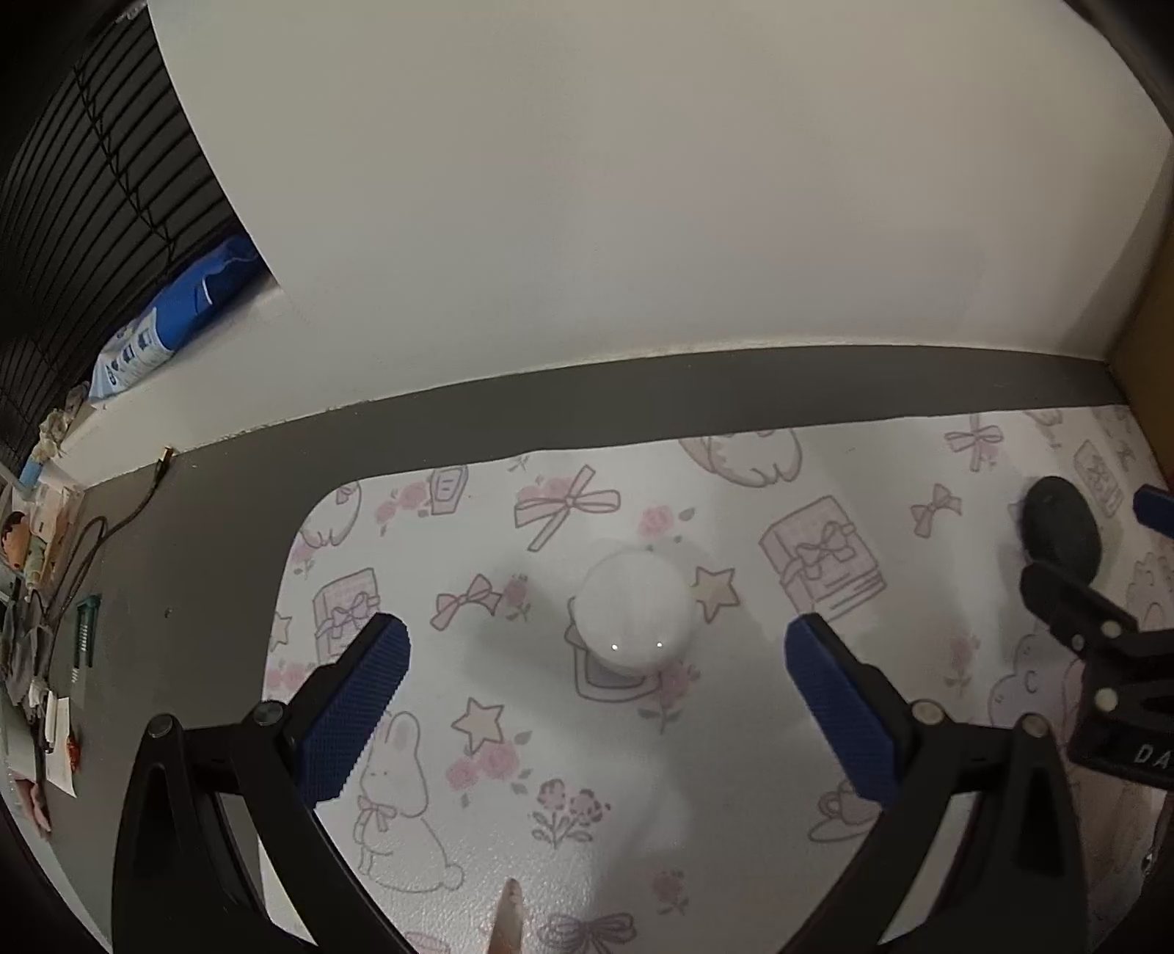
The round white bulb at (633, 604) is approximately 3.2 centimetres in width.
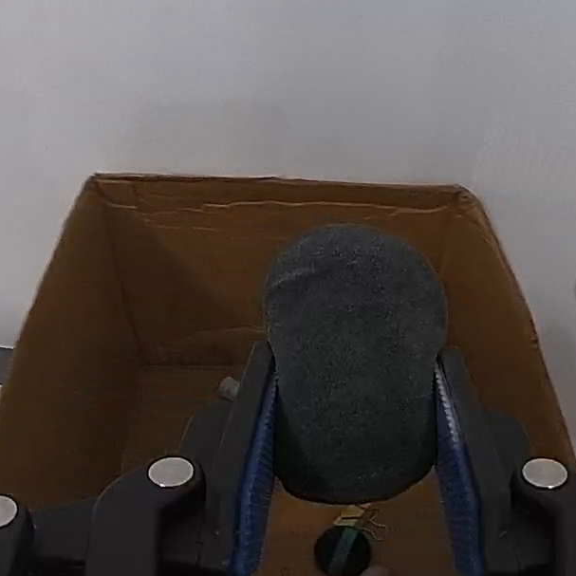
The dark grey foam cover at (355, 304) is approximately 2.8 centimetres in width.
